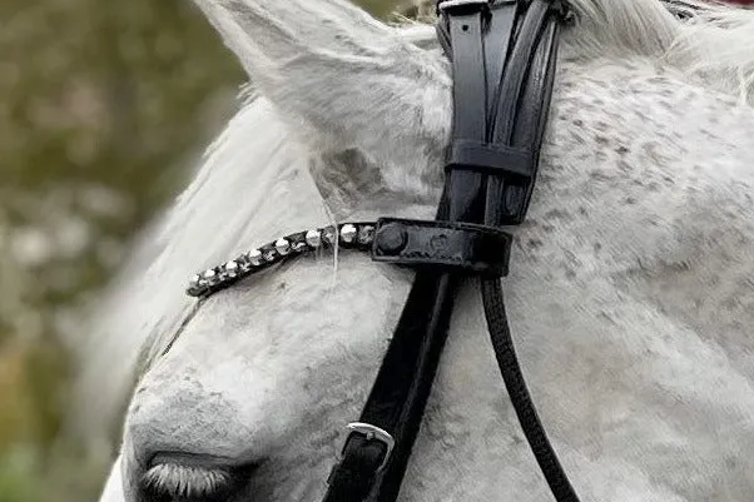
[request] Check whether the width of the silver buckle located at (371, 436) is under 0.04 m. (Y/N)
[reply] Y
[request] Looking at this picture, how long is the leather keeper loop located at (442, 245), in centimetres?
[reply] 6.2 cm
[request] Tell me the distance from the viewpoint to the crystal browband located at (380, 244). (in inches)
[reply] 32.2 in
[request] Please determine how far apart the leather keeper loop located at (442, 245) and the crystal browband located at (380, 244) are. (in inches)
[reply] 1.1 in
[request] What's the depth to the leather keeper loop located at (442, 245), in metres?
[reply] 0.813 m
